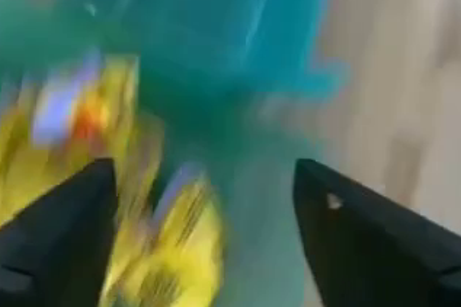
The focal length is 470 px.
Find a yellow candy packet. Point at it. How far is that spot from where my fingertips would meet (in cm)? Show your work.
Where the fingertips would meet: at (211, 183), depth ≈ 11.0 cm
Yellow candy packet: at (172, 281), depth ≈ 21.9 cm
Ahead = object depth − fingertip depth = 21.9 − 11.0 = 10.9 cm
Right of the fingertips ≈ -0.8 cm
Down from the fingertips ≈ 6.5 cm
Distance = √(ahead² + right² + down²) = √(10.9² + (-0.8)² + 6.5²) = 12.7 cm
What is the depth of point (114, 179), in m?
0.097
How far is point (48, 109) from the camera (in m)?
0.172
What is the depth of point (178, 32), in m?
0.274
